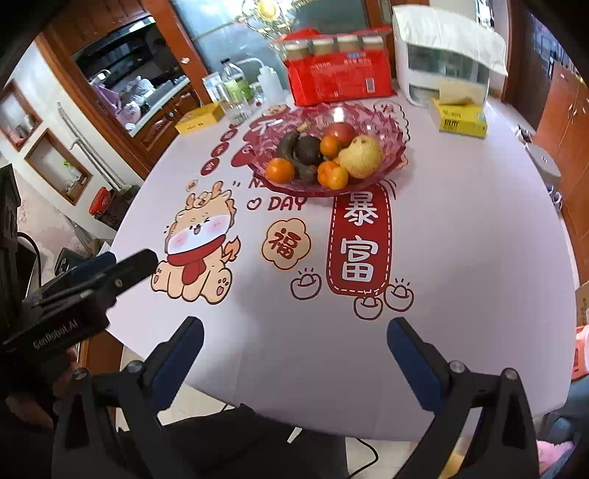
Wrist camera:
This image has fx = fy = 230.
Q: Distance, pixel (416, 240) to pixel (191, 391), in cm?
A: 137.9
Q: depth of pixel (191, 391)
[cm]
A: 105.1
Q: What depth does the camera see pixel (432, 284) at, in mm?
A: 270
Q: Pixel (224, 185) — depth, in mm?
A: 468
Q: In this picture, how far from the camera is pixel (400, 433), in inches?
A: 7.7
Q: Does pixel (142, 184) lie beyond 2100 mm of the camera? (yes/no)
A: No.
